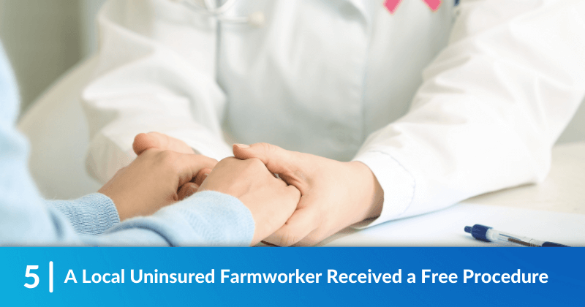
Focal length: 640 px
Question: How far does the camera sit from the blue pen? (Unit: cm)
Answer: around 55.0 centimetres

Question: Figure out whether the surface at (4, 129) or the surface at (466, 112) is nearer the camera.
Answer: the surface at (4, 129)

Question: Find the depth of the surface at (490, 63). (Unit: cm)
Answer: around 73.6 centimetres

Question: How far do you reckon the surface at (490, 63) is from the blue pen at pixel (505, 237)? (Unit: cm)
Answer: around 25.8 centimetres

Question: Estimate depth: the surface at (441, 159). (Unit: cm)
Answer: around 68.1 centimetres

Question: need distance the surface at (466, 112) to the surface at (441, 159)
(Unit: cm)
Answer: around 7.0 centimetres

